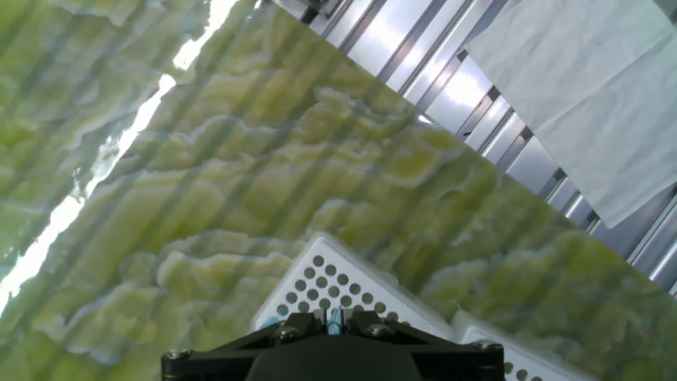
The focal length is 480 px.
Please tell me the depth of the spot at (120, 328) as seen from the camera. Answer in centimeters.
39.6 cm
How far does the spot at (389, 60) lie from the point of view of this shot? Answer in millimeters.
394 mm
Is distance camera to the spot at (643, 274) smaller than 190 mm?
nope
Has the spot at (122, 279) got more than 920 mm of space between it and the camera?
nope
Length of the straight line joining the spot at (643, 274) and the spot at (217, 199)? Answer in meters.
0.343 m
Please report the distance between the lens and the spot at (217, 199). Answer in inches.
15.6 in
